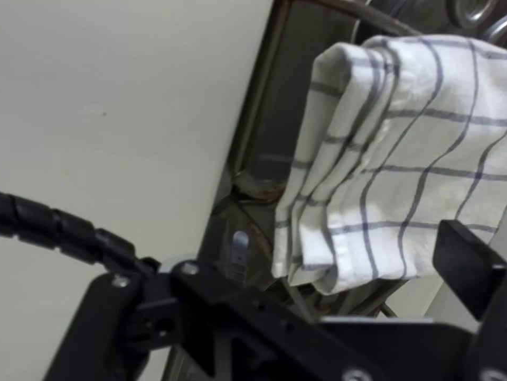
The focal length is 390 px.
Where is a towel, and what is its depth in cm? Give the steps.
Pixel: (434, 159)
Endpoints: (390, 279), (454, 35)
Apparent span = √((454 − 390)² + (279 − 35)²) = 252 px
True span ≈ 14.0 cm
Distance = focal length × true span ÷ apparent span = 390 × 14.0 ÷ 252 = 21.7 cm
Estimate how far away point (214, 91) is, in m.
0.197
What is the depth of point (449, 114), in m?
0.201
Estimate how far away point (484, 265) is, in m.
0.126
